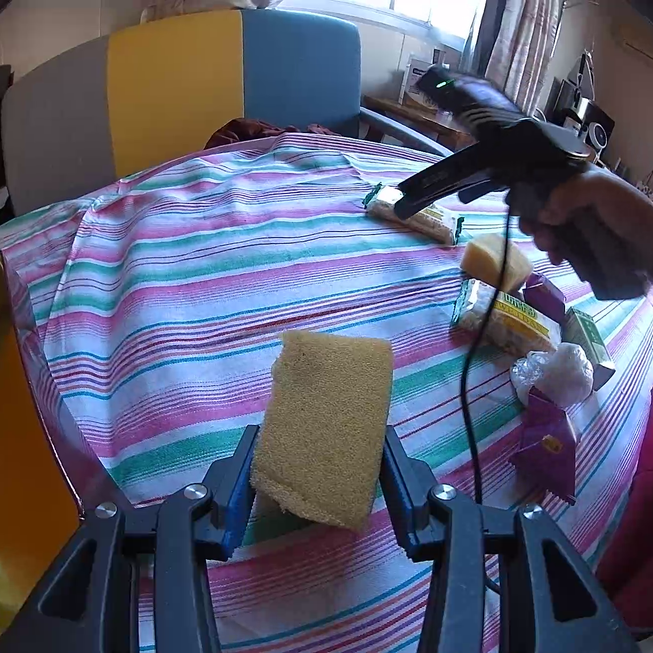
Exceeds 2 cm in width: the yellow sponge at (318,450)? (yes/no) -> yes
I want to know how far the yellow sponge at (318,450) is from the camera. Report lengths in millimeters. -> 95 mm
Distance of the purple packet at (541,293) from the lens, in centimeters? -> 22.3 cm
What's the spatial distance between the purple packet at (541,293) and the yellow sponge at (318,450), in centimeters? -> 25.4 cm
